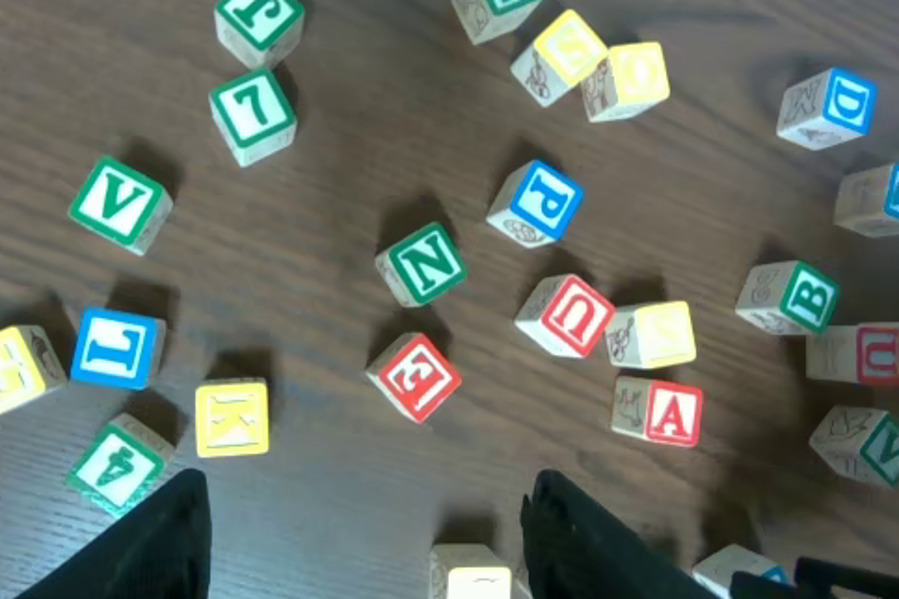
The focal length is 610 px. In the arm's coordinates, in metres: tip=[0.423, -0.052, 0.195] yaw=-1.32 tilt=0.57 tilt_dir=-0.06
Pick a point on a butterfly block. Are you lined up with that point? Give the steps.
Butterfly block: at (862, 441)
Where the gripper would land: (279, 396)
Error right in the picture ≈ 0.303 m
Error up in the picture ≈ -0.023 m
Picture right, in the arm's axes = (cos(yaw), sin(yaw)) = (cos(-1.32), sin(-1.32)) = (0.248, -0.969)
Picture up, in the arm's axes = (-sin(yaw), cos(yaw)) = (0.969, 0.248)
Move = error right × picture right + error up × picture up = 0.303 × (0.248, -0.969) + (-0.023) × (0.969, 0.248) = (0.053, -0.299) m
Target = tip + move = (0.423, -0.052) + (0.053, -0.299) = (0.476, -0.351) m
Distance to move = √(0.053² + (-0.299)²) = 0.304 m
Lined up (within 0.02 m)? 0.304 ≥ 0.02, so no
